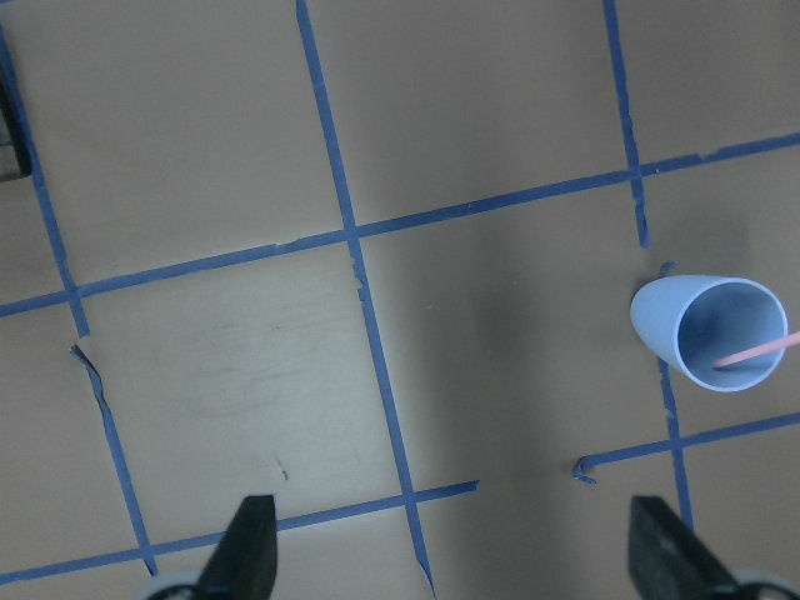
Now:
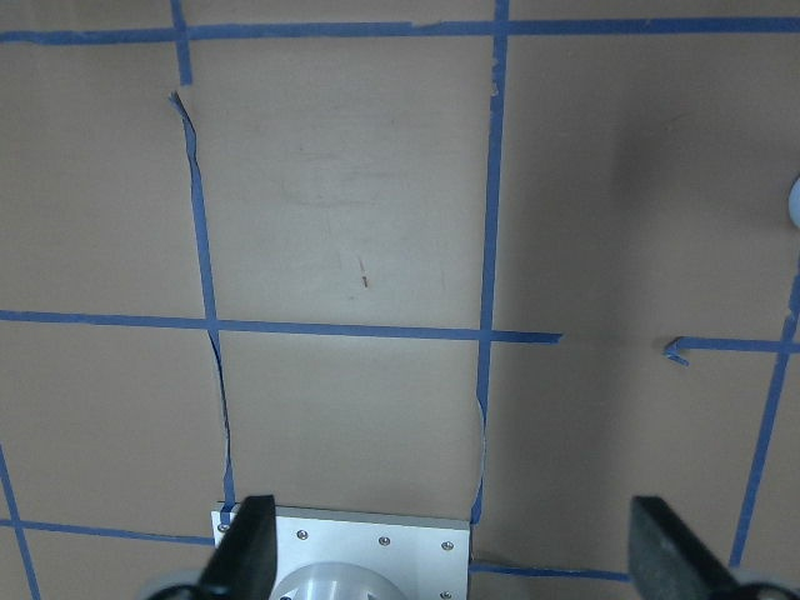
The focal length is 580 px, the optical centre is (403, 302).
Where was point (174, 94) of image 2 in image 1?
[74, 346]
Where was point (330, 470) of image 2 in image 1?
out of view
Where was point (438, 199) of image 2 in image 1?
[334, 385]
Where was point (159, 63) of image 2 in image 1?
[56, 322]
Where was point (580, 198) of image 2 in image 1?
[458, 356]
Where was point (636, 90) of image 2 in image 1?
[478, 259]
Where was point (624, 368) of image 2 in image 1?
[543, 497]
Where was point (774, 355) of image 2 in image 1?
[669, 453]
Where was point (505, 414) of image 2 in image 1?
[448, 570]
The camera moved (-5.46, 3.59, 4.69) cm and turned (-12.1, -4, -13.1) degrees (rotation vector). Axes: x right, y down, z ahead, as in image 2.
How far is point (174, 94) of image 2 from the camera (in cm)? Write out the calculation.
Match in image 1: (74, 346)
Lens distortion: small
With the camera's turn undone = (74, 346) rotated by (12.1, 4, 13.1) degrees = (132, 154)
Shift in y = 154 - 94 = 60 px
Pixels from centre = 154 - 302 = -148 px
Depth = (focal length * move down - pixels from centre * move ahead) / shift = (580 * 3.59 - (-148) * 4.69) / 60 = (2082.2 - (-694.12)) / 60 = 2776.32 / 60 = 46.3 cm
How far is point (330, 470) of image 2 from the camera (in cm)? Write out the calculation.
Match in image 1: out of view, so can't triangulate
Estimated depth ~ 55.2 cm
